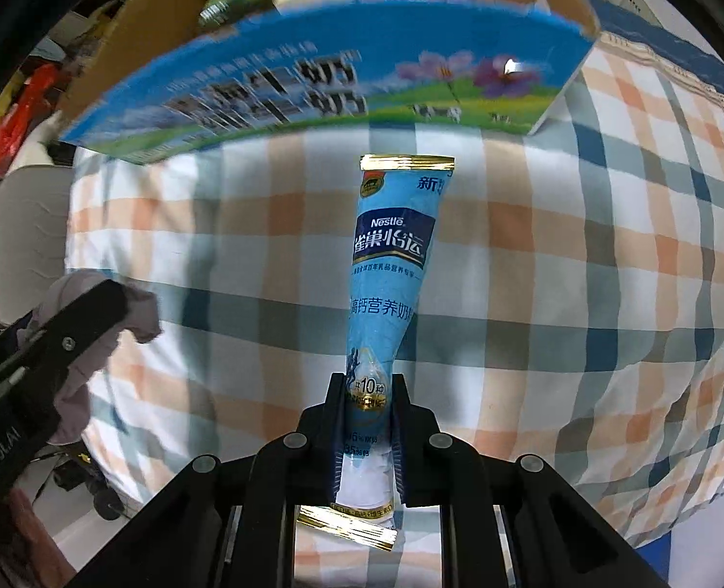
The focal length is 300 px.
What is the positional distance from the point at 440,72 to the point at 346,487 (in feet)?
0.632

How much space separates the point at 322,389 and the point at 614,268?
237 millimetres

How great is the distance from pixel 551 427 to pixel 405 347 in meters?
0.133

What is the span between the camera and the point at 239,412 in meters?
0.216

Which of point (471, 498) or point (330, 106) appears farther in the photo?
point (330, 106)

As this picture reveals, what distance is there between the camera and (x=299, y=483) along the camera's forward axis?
0.198 ft

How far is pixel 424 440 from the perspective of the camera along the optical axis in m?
0.075

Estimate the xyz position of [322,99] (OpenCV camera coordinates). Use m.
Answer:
(-0.023, -0.114, 0.148)

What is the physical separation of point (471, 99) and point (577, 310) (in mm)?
156

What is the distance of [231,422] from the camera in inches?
8.59

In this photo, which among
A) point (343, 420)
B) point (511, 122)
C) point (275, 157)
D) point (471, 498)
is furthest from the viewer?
point (275, 157)

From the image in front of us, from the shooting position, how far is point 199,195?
21.8 centimetres

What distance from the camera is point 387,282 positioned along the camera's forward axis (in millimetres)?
106

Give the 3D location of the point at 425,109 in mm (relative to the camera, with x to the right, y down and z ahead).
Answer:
(39, -114, 157)

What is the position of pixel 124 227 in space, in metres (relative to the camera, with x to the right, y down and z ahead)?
(-0.249, -0.072, 0.236)

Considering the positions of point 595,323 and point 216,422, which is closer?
point 595,323

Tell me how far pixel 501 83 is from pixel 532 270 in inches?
4.73

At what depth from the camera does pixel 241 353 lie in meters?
0.214

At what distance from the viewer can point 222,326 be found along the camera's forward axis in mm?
216

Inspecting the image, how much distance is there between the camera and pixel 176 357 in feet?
0.737

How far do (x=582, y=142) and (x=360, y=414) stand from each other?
0.797 ft

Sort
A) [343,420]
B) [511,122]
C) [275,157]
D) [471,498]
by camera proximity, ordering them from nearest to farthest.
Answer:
[471,498], [343,420], [511,122], [275,157]

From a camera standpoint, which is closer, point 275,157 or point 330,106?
point 330,106
